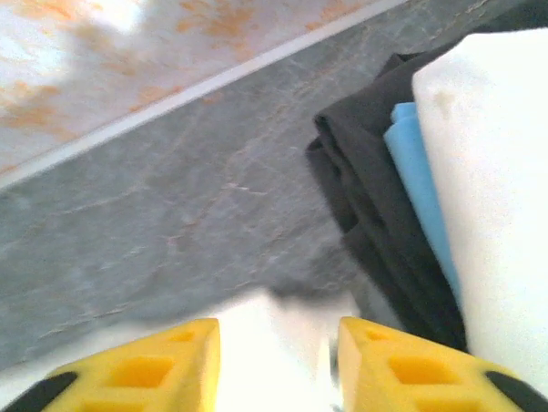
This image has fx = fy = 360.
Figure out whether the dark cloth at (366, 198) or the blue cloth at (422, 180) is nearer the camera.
The blue cloth.
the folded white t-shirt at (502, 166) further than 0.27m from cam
Nope.
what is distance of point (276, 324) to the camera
21cm.
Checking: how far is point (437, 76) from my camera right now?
13cm.
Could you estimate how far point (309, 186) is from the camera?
22cm.
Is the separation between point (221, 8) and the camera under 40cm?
Yep.
